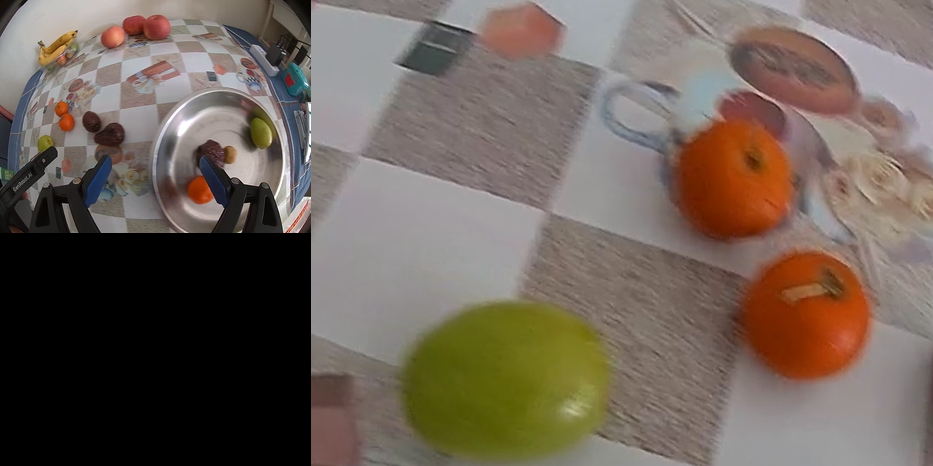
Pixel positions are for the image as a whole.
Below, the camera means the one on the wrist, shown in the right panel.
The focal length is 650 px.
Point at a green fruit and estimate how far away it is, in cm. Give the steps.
Position in the image: (509, 381)
Opposite edges: (399, 381), (609, 381)
Size in the image = 609 - 399 = 210 px
Physical size: about 4.9 cm
Depth = focal length * physical size / size in the image = 650 * 4.9 / 210 = 15.2 cm
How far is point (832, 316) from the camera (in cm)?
16.1
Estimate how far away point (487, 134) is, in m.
0.207
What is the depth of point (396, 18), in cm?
22.4
